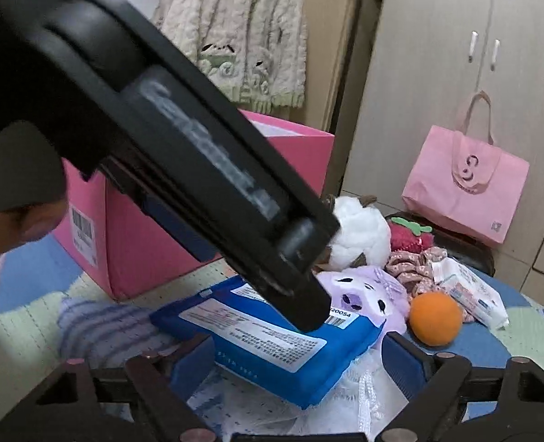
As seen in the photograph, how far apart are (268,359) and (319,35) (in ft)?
4.23

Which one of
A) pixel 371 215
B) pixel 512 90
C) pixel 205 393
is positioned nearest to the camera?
pixel 205 393

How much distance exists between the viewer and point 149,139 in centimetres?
5.6

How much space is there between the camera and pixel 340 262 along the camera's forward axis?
28.1 cm

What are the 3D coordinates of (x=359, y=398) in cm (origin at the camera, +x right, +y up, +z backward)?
(3.9, -8.0, -13.6)

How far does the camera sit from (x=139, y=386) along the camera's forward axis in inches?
2.82

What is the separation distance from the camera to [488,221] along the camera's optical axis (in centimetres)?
76.1

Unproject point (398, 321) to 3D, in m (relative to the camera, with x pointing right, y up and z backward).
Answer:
(0.083, -0.066, -0.207)

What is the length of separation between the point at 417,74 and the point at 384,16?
23.2cm

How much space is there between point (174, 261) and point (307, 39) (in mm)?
1211

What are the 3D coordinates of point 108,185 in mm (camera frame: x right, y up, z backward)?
(-96, 23, -184)

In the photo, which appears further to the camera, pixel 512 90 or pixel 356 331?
pixel 512 90

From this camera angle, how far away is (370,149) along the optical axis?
105.8cm

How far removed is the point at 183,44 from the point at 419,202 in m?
0.80

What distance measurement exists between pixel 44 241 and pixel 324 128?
3.741ft

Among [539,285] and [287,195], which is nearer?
[287,195]

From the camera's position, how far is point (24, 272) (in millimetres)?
229

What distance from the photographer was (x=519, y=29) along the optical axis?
2.263 feet

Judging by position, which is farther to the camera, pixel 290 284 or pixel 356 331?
pixel 356 331

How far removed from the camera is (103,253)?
0.671 ft

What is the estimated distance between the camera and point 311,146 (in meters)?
0.36

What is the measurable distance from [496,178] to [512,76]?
1.091 ft

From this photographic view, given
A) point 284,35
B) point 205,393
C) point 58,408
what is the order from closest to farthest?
point 58,408 → point 205,393 → point 284,35
